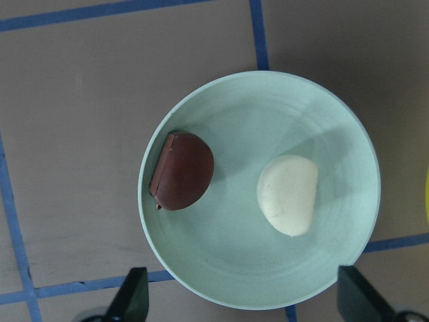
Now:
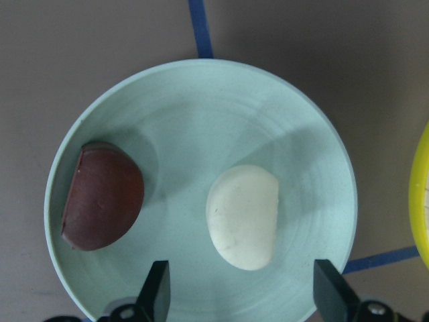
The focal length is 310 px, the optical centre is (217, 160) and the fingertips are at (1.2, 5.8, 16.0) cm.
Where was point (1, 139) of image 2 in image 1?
[105, 126]
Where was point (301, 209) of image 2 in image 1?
[333, 194]
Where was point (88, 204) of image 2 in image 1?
[176, 175]
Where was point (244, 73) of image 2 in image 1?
[294, 82]
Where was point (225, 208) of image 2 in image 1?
[275, 184]
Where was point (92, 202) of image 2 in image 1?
[179, 173]
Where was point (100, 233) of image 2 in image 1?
[182, 197]
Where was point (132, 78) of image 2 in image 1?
[210, 84]
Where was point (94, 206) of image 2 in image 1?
[180, 177]
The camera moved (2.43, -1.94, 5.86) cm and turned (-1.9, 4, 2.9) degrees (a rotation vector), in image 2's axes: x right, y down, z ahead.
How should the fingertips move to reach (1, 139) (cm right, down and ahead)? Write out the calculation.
Match in image 1: (105, 126)
Lens distortion: small
Corrected for the turn = (105, 126) rotated by (1.9, -4, -2.9) degrees = (77, 121)
Parallax in x = 77 - 1 = 76 px
Pixels from centre = 77 - 217 = -140 px
Depth = (focal length * move right - pixels from centre * move ahead) / parallax = (310 * 2.43 - (-140) * 5.86) / 76 = (753.3 - (-820.4)) / 76 = 1573.7 / 76 = 20.7 cm
Right of the camera = (x - centre x) * depth / focal length = (1 - 217) * 20.7 / 310 = -14.4 cm
Down from the camera = (y - centre y) * depth / focal length = (139 - 160) * 20.7 / 310 = -1.4 cm
Offset = (right, down, depth) - fingertips = (-14.4, -1.4, 20.7) - (1.2, 5.8, 16.0) = (-15.6, -7.2, 4.7) cm
Is that point where the fingertips would close? no
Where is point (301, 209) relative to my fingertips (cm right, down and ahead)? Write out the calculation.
Match in image 1: (333, 194)
Lens distortion: small
Corrected for the turn = (333, 194) rotated by (1.9, -4, -2.9) degrees = (310, 178)
Parallax in y = 178 - 209 = -31 px
Pixels from centre = 178 - 160 = 18 px
Depth = (focal length * move down - pixels from centre * move ahead) / parallax = (310 * (-1.94) - 18 * 5.86) / (-31) = (-601.4 - 105.48) / (-31) = -706.88 / (-31) = 22.8 cm
Right of the camera = (x - centre x) * depth / focal length = (301 - 217) * 22.8 / 310 = 6.2 cm
Down from the camera = (y - centre y) * depth / focal length = (209 - 160) * 22.8 / 310 = 3.6 cm
Offset = (right, down, depth) - fingertips = (6.2, 3.6, 22.8) - (1.2, 5.8, 16.0) = (5.0, -2.2, 6.8) cm
Is that point where the fingertips would close? no
